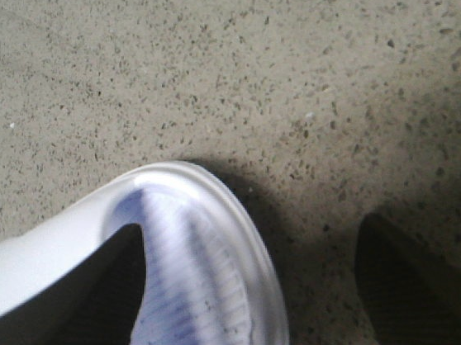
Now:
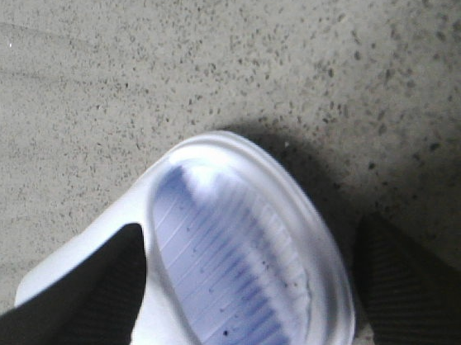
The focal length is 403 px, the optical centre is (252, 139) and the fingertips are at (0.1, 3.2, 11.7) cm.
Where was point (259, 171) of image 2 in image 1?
[225, 212]
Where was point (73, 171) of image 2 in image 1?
[16, 165]
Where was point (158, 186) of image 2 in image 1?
[116, 204]
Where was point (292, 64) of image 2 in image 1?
[271, 117]
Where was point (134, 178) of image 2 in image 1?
[84, 188]
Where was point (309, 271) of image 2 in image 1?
[255, 320]
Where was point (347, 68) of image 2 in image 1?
[321, 133]
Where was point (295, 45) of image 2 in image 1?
[278, 100]
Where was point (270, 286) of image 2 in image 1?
[208, 328]
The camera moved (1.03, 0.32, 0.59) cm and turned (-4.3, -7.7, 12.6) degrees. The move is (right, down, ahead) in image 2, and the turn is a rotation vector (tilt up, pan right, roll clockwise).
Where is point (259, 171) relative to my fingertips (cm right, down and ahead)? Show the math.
Same point in image 1: (225, 212)
Lens distortion: small
With the camera's turn undone = (225, 212) rotated by (4.3, 7.7, -12.6) degrees = (292, 180)
Parallax in x = 292 − 259 = 33 px
Pixels from centre = 292 − 252 = 40 px
Depth = (focal length × move right − pixels from centre × move ahead) / parallax = (403 × 1.03 − 40 × 0.59) / 33 = (415.09 − 23.6) / 33 = 391.49 / 33 = 11.9 cm
Right of the camera = (x − centre x) × depth / focal length = (259 − 252) × 11.9 / 403 = 0.2 cm
Down from the camera = (y − centre y) × depth / focal length = (171 − 139) × 11.9 / 403 = 0.9 cm
Offset = (right, down, depth) − fingertips = (0.2, 0.9, 11.9) − (0.1, 3.2, 11.7) = (0.1, -2.3, 0.2) cm
If I closed now, would that point be between the fingertips? no
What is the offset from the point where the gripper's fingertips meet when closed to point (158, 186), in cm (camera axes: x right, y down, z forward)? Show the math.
Same point in image 1: (116, 204)
Lens distortion: small
With the camera's turn undone = (116, 204) rotated by (4.3, 7.7, -12.6) degrees = (188, 193)
Parallax in x = 188 − 158 = 30 px
Pixels from centre = 188 − 252 = -64 px
Depth = (focal length × move right − pixels from centre × move ahead) / parallax = (403 × 1.03 − (-64) × 0.59) / 30 = (415.09 − (-37.76)) / 30 = 452.85 / 30 = 15.1 cm
Right of the camera = (x − centre x) × depth / focal length = (158 − 252) × 15.1 / 403 = -3.5 cm
Down from the camera = (y − centre y) × depth / focal length = (186 − 139) × 15.1 / 403 = 1.8 cm
Offset = (right, down, depth) − fingertips = (-3.5, 1.8, 15.1) − (0.1, 3.2, 11.7) = (-3.6, -1.4, 3.4) cm
If I closed now, would that point be between the fingertips? no
